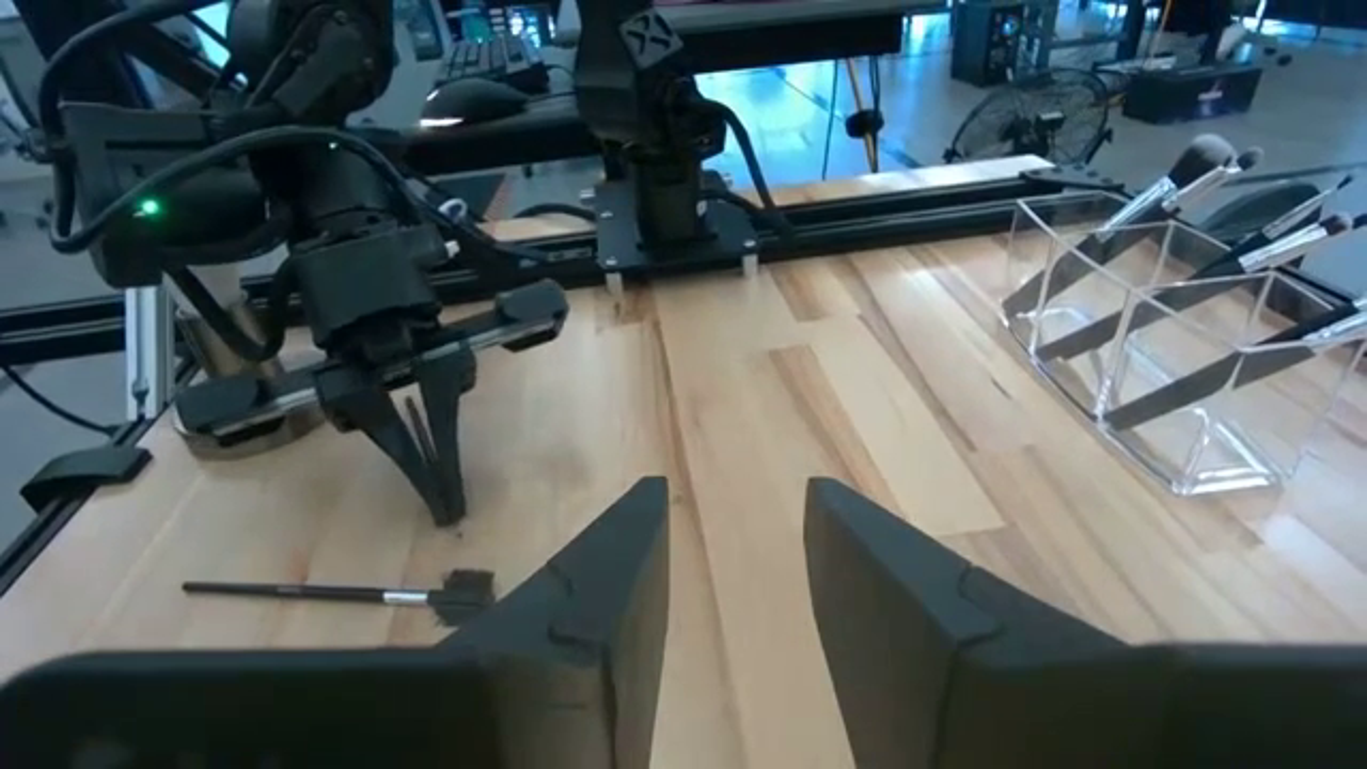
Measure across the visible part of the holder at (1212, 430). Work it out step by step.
Real span ≈ 20.6 cm
Edges: (1006, 272), (1317, 428)
Span in the image = √((1317 − 1006)² + (428 − 272)²) = 348 px
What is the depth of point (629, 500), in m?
0.094
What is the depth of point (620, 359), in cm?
45.4
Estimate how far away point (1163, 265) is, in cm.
38.5
